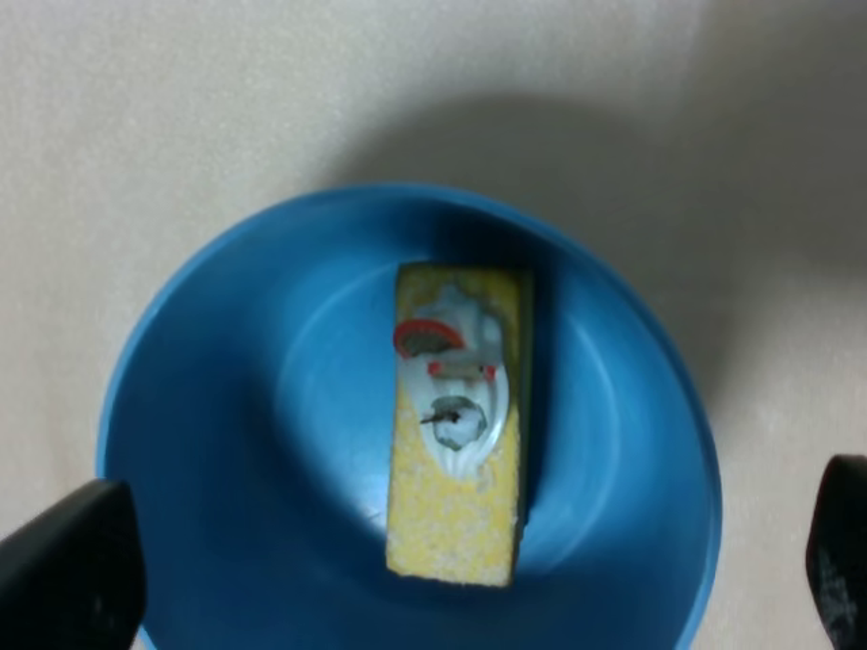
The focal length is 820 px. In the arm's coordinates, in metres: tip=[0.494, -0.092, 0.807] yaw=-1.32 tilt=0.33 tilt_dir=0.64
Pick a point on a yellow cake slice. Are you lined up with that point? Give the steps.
Yellow cake slice: at (459, 427)
Where the gripper would land: (481, 466)
Error right in the picture ≈ -0.004 m
Error up in the picture ≈ 0.007 m
Picture right, in the arm's axes = (cos(yaw), sin(yaw)) = (cos(-1.32), sin(-1.32)) = (0.248, -0.969)
Picture up, in the arm's axes = (-sin(yaw), cos(yaw)) = (0.969, 0.248)
Move = error right · picture right + error up · picture up = -0.004 · (0.248, -0.969) + 0.007 · (0.969, 0.248) = (0.006, 0.006) m
New position = tip + move = (0.494, -0.092) + (0.006, 0.006) = (0.500, -0.086) m
Distance to move = √(0.006² + 0.006²) = 0.008 m
Lined up (within 0.02 m)? 0.008 < 0.02, so yes
